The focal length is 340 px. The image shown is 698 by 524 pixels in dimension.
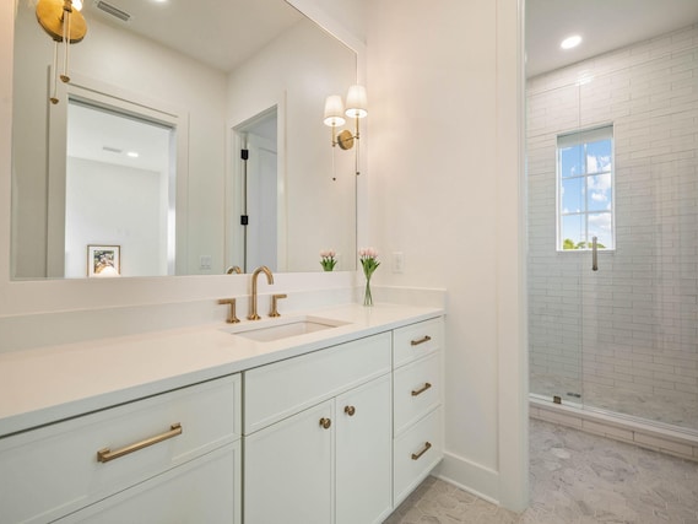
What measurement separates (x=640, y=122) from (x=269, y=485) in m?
3.25

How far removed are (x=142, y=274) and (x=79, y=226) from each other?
0.79 feet

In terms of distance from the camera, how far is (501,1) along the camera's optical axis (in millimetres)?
1581

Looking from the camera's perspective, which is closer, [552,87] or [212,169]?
[212,169]

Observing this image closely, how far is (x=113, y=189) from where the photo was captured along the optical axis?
1174 mm

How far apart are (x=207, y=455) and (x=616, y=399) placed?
9.29 feet

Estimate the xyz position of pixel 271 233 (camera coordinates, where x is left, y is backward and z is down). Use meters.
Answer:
(0.38, -1.68, -0.14)

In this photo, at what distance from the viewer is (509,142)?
61.0 inches

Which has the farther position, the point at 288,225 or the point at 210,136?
the point at 288,225

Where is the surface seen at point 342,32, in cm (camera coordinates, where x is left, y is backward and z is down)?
(3, -201, -137)

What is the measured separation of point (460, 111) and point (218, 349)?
1.60 metres

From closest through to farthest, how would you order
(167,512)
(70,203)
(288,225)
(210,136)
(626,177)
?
(167,512) → (70,203) → (210,136) → (288,225) → (626,177)

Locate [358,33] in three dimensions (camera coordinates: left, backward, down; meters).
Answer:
(-0.07, -2.13, -1.45)

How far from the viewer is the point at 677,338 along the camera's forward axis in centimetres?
227

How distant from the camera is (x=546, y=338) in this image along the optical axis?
110 inches

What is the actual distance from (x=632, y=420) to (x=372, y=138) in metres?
2.51

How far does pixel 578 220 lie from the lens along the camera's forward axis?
2.72 m

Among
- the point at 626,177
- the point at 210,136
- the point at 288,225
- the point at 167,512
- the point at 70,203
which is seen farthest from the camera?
the point at 626,177

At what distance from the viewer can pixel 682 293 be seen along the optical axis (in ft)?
7.42

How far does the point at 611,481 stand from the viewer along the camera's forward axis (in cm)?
171

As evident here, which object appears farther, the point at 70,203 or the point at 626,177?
the point at 626,177

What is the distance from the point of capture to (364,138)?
215 cm

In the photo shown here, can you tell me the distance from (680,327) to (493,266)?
5.83 ft
